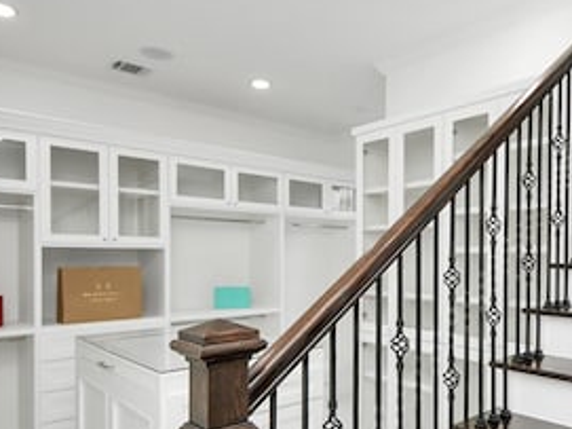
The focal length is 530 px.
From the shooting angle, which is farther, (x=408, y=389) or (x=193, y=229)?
(x=193, y=229)

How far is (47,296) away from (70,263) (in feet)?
0.93

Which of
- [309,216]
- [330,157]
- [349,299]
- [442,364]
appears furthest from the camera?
[330,157]

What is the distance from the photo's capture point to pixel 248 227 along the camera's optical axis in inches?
204

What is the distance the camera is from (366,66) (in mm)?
3866

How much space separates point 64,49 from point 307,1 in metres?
1.76

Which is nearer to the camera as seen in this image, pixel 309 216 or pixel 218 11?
pixel 218 11

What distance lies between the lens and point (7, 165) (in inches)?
149

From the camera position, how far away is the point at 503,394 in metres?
1.63

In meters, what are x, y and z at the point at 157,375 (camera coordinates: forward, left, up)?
(2.11, 0.47, -0.62)

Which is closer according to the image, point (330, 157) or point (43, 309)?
point (43, 309)

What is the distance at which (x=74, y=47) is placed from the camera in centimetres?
380

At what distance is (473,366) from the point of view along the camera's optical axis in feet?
8.89

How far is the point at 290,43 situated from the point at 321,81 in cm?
77

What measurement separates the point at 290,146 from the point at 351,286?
4505mm

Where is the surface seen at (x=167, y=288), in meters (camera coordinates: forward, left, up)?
(4.23, 0.84, -0.58)

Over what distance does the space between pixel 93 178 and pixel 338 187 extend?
7.18ft

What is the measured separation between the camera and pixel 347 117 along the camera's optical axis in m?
5.17

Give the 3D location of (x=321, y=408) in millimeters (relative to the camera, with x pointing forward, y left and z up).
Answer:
(2658, -201, -993)

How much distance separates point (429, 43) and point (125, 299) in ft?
9.13

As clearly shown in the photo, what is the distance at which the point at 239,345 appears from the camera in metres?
1.02

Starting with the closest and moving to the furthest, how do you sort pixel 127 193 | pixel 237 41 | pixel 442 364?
pixel 442 364
pixel 237 41
pixel 127 193

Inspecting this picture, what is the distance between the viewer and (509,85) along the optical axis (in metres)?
2.72
